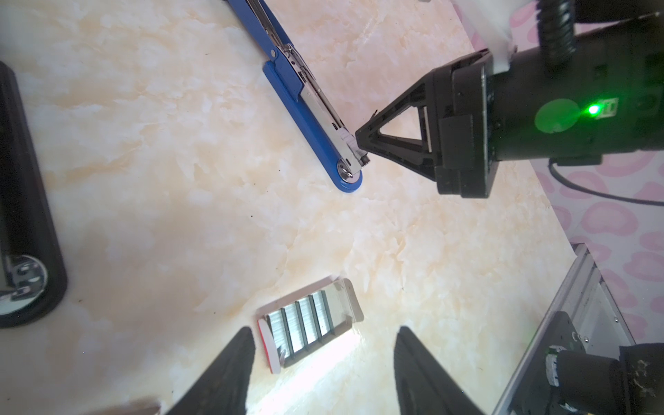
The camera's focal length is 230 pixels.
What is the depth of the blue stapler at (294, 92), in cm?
23.0
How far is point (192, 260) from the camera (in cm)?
17.1
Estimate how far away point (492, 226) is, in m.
0.359
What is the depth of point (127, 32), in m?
0.192
